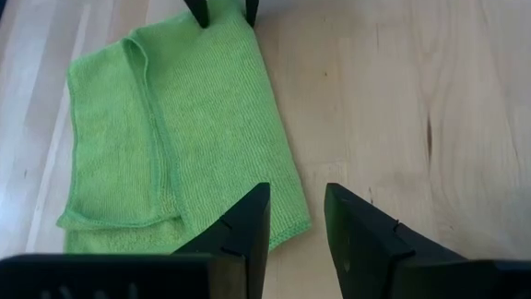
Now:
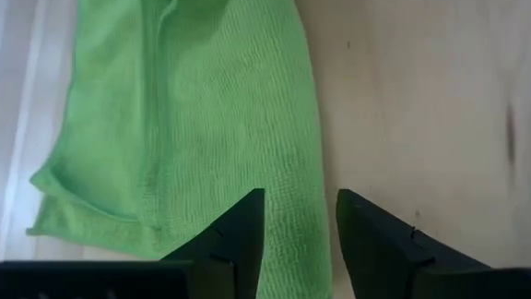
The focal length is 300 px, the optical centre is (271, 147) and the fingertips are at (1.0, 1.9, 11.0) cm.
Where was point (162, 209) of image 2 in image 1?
[179, 200]
